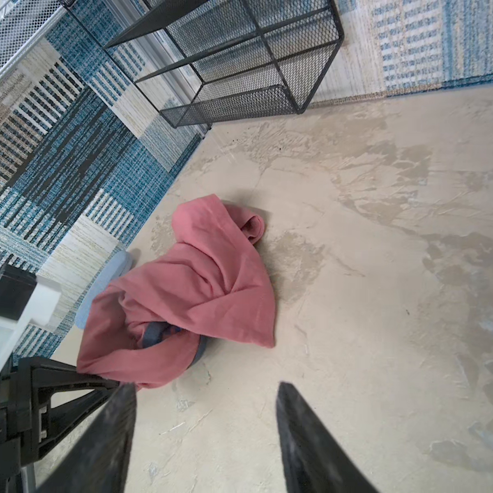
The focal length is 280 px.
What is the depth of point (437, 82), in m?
0.354
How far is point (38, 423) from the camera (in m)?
0.216
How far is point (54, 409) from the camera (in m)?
0.256
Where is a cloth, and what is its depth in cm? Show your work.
Position in the image: (203, 288)
Edge pixels: (86, 324), (262, 263)
Size in the image = sqrt((262 - 86)^2 + (324 - 263)^2) = 186 px
Physical size ≈ 20.5 cm
Distance = focal length * physical size / size in the image = 280 * 20.5 / 186 = 30.9 cm
